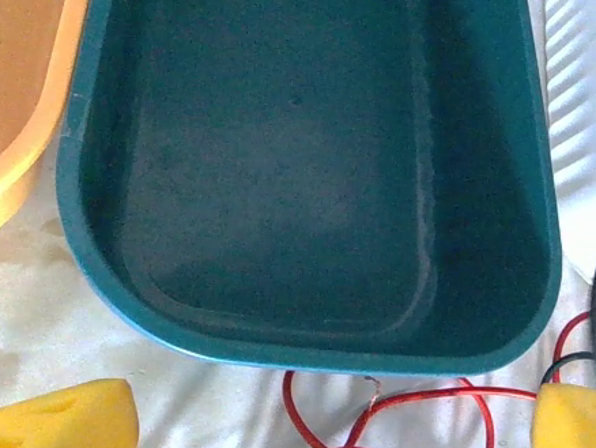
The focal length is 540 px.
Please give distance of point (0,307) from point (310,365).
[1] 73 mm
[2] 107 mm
2
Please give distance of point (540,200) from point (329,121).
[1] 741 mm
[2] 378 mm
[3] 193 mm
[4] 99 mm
4
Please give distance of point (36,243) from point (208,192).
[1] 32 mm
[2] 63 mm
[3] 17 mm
2
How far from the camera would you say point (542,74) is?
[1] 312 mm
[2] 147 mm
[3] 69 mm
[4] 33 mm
1
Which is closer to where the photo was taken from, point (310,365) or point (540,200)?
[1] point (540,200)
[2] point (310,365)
2
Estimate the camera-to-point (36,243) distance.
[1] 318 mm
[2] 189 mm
2
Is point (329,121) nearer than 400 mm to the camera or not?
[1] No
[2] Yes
2
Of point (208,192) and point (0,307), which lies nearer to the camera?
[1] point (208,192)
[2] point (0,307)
2
